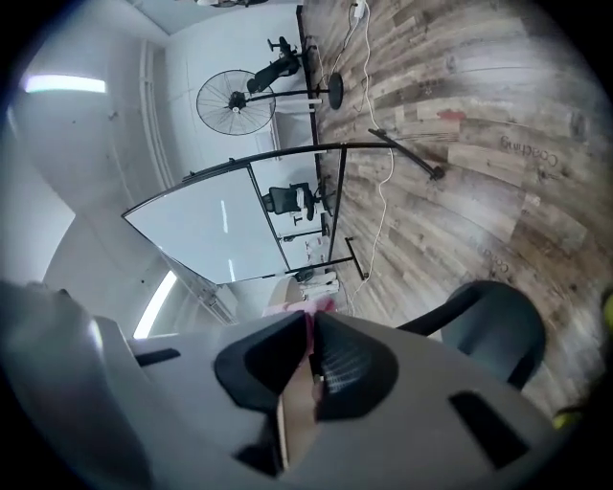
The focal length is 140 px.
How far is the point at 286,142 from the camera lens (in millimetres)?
2193

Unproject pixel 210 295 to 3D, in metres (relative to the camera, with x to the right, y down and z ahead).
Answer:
(-2.496, 1.317, 3.005)

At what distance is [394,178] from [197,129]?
120.54 inches

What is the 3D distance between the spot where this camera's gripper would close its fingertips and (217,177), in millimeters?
702

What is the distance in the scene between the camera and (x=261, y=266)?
4.285ft

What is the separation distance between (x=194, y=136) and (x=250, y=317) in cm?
553.0

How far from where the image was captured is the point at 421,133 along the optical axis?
0.50 metres

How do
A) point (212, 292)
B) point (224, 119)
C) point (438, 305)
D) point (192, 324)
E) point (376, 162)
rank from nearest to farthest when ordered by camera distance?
point (438, 305), point (376, 162), point (224, 119), point (192, 324), point (212, 292)

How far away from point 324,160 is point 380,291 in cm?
208.3

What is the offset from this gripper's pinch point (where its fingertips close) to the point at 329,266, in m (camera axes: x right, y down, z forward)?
(0.432, 0.521, 3.200)

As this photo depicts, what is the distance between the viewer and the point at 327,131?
171.9 cm

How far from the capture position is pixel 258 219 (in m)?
0.83

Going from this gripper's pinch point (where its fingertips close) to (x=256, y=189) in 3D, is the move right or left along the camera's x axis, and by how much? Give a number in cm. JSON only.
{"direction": "left", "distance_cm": 26.8}

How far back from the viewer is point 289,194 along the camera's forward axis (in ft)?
7.37

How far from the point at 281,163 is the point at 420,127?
7.563 feet

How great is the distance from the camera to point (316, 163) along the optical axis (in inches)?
96.85

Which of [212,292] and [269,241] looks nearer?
[269,241]

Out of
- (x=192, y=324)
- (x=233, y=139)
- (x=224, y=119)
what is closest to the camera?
(x=224, y=119)

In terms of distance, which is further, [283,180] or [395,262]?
[283,180]

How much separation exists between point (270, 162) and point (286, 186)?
0.53 meters

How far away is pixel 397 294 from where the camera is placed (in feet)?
3.32

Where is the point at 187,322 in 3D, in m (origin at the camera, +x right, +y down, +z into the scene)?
(-2.597, 1.698, 2.212)

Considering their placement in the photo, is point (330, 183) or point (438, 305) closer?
point (438, 305)

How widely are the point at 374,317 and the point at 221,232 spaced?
5.708ft

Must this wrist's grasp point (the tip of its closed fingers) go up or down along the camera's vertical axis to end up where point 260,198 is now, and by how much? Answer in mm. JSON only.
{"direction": "up", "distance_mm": 280}

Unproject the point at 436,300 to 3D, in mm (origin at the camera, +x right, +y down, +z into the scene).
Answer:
(705, 336, 631)

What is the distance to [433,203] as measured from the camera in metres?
0.57
